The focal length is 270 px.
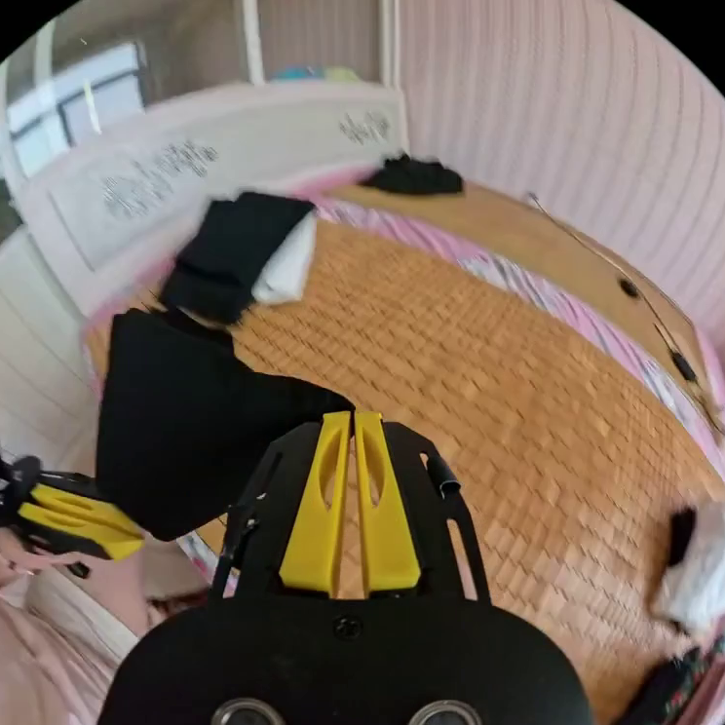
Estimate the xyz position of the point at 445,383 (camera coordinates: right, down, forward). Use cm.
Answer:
(15.2, 3.5, 49.1)

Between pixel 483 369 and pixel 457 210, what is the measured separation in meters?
0.832

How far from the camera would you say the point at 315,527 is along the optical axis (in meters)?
0.063

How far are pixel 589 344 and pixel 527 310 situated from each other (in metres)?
0.184

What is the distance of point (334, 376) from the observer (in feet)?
1.617

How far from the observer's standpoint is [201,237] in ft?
1.802

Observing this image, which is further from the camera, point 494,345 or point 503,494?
point 494,345

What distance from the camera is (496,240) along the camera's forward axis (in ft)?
2.860

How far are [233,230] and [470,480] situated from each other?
67.6 centimetres

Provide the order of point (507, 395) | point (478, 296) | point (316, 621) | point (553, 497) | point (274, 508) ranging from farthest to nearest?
point (478, 296) → point (507, 395) → point (553, 497) → point (274, 508) → point (316, 621)

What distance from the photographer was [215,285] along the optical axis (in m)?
0.536

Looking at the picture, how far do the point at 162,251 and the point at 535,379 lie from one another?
123.2cm

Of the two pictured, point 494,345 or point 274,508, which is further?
point 494,345

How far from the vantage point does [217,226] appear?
553 mm

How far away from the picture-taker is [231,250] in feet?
1.745

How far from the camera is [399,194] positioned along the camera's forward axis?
110.7 centimetres

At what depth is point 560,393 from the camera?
1.564 feet

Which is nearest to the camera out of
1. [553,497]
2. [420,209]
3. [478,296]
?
[553,497]

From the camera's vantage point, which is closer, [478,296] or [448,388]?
[448,388]

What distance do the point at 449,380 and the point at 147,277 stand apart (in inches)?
40.70

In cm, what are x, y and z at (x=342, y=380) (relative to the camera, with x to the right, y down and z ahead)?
(-3.6, 3.1, 48.8)

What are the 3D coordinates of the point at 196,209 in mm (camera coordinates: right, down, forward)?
(-609, -611, 866)

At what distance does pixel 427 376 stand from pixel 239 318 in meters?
0.402
